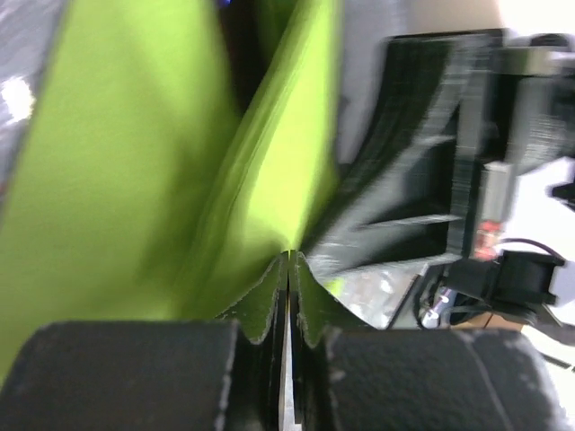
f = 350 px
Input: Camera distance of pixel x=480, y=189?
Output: I'd say 153 millimetres.
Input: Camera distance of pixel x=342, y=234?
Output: I'd say 154 millimetres.
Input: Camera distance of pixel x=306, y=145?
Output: I'd say 144 millimetres.
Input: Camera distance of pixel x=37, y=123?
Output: I'd say 74 millimetres.
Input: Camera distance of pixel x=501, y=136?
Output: I'd say 148 millimetres.
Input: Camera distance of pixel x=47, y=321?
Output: I'd say 86 millimetres.
